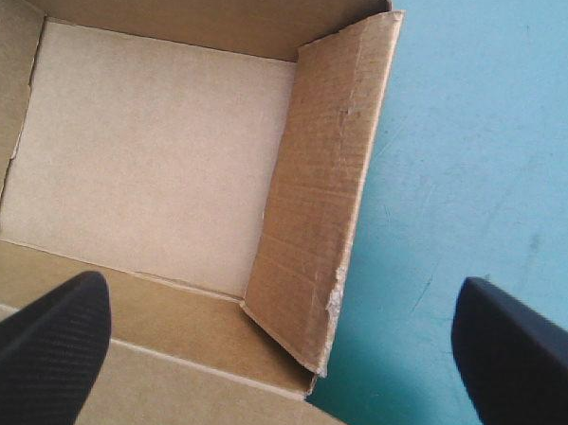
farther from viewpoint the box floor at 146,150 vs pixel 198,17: The box floor at 146,150.
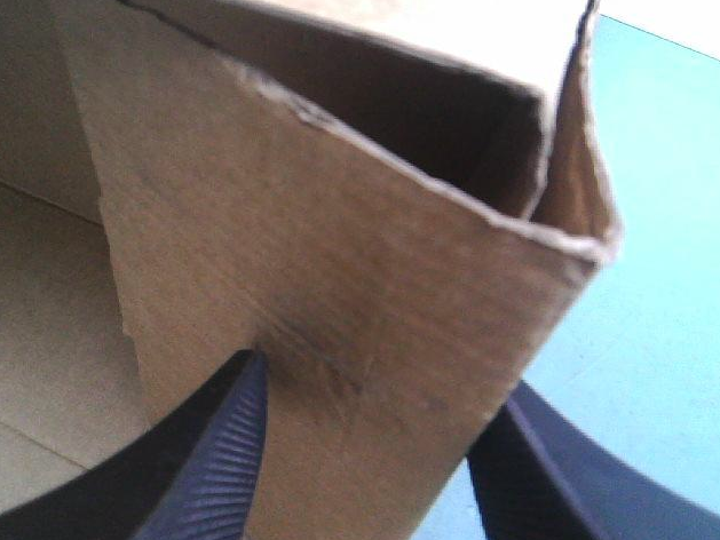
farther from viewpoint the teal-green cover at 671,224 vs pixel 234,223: The teal-green cover at 671,224.
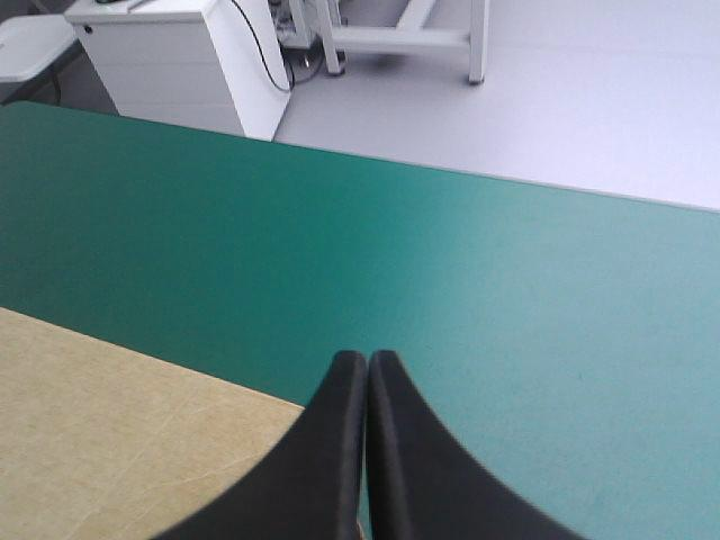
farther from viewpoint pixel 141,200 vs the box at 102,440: Pixel 141,200.
